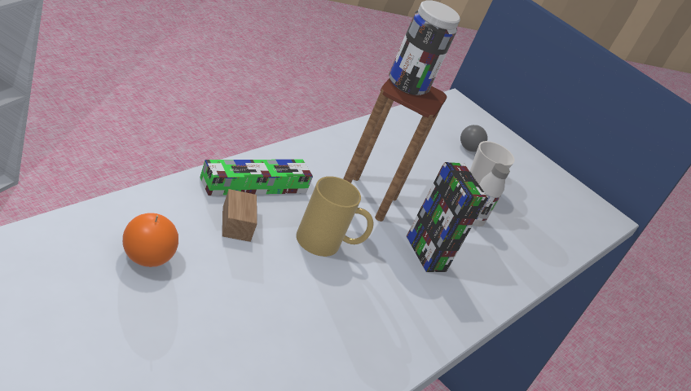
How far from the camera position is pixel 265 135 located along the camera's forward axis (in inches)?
113.38

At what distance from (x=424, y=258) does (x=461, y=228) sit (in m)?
0.09

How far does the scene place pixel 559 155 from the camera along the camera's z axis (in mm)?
1842

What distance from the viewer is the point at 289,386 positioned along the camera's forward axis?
1.11 m

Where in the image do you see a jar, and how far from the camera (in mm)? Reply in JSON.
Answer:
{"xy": [424, 47], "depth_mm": 1304}

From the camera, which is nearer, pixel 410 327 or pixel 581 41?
pixel 410 327

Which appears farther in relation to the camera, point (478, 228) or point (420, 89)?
point (478, 228)

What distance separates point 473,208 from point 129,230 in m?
0.53

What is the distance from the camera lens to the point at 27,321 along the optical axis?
1047mm

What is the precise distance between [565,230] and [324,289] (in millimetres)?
598

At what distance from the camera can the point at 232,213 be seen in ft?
4.20

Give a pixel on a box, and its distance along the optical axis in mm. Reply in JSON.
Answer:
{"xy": [446, 217], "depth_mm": 1347}

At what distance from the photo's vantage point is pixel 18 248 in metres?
1.14

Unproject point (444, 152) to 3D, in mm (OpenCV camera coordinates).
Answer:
(205, -88, 1723)

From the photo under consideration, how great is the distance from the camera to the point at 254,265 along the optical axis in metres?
1.27

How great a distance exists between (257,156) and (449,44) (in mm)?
402

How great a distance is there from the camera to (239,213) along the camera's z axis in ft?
4.22

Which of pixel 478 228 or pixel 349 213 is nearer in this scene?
pixel 349 213

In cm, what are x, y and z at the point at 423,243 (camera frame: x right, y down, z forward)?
(13.1, 8.2, 140.4)
